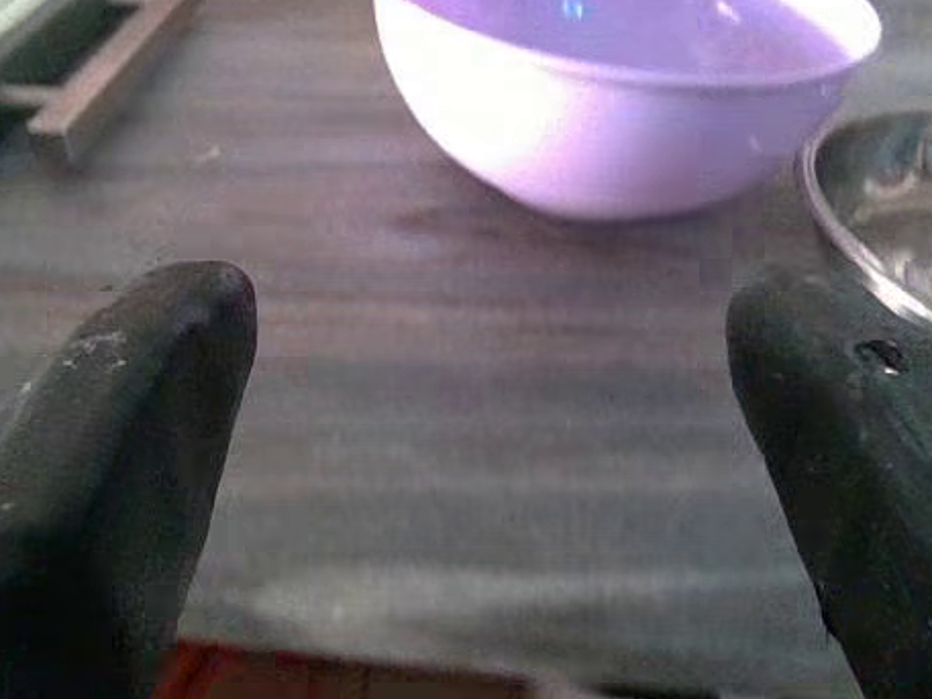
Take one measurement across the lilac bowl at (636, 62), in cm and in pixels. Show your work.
True size ≈ 11.4 cm
Edge pixels: (386, 62), (861, 62)
Size in the image = 861 − 386 = 475 px
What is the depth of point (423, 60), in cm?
20.0
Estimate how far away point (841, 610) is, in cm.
7.3
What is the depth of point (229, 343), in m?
0.090
